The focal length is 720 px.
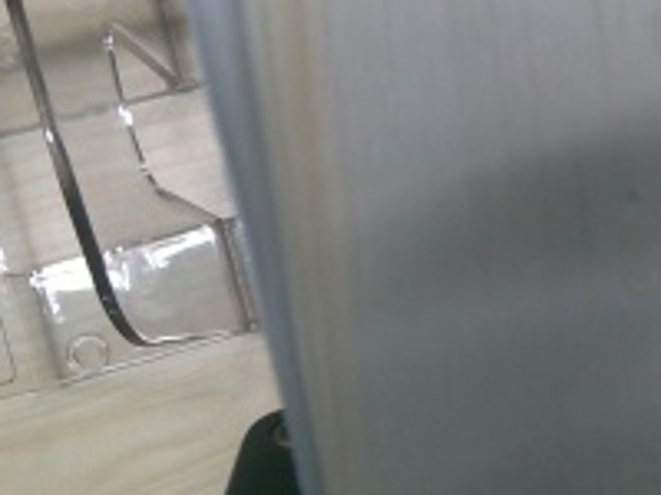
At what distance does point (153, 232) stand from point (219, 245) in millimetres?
26

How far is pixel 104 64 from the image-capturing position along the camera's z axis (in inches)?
11.88

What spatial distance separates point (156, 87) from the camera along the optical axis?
29.9cm

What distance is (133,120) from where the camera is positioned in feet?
0.982

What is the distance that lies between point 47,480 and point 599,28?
0.964 feet

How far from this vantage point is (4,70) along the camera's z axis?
307mm

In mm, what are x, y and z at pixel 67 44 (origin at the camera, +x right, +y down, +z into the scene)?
(-99, -78, 304)

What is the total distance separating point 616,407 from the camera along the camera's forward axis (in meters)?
0.054

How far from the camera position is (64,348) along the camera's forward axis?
11.74 inches

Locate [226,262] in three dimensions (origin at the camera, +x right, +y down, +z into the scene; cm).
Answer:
(-3.9, 0.6, 29.3)

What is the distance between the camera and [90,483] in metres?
0.294

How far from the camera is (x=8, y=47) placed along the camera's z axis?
30.8cm

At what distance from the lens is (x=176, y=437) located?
292 mm

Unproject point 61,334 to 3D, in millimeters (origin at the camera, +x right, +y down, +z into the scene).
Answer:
(-101, 34, 299)

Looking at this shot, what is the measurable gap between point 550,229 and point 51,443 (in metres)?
0.282

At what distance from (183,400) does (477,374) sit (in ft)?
0.822

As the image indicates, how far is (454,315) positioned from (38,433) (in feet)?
0.909
